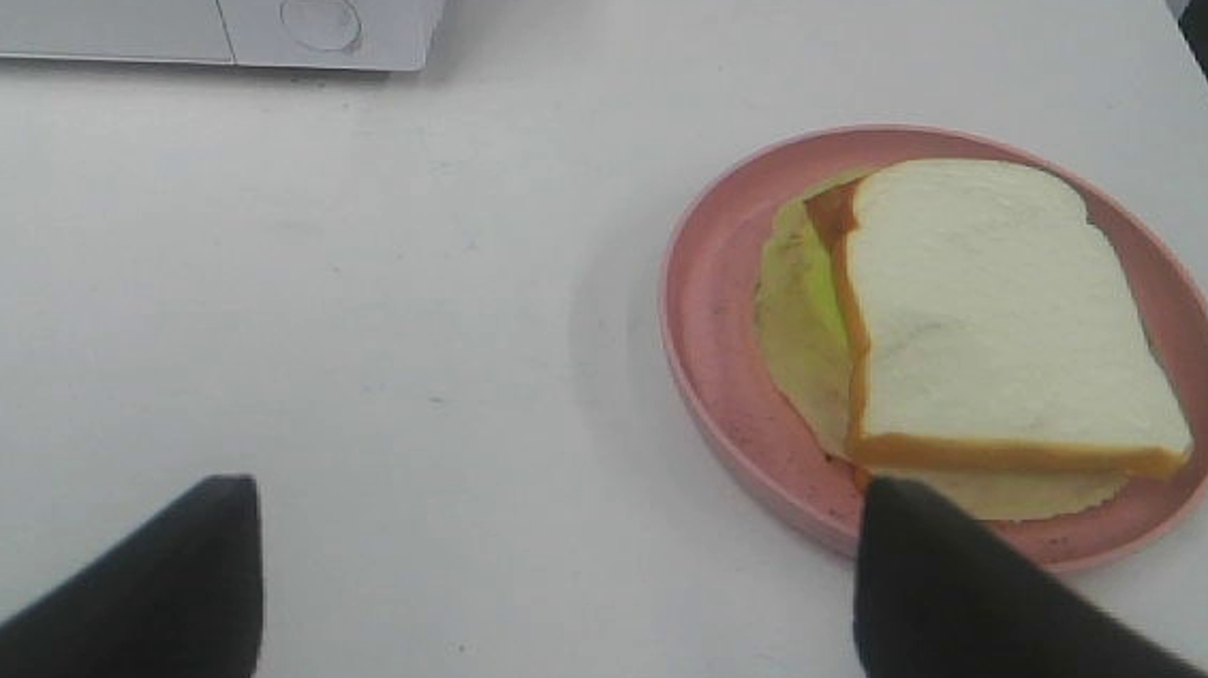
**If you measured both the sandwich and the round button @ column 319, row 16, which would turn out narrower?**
round button

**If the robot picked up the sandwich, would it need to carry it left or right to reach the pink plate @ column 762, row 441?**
left

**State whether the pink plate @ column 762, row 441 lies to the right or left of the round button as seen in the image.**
right

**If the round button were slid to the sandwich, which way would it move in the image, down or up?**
down

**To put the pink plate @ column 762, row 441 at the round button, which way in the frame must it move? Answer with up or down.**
up

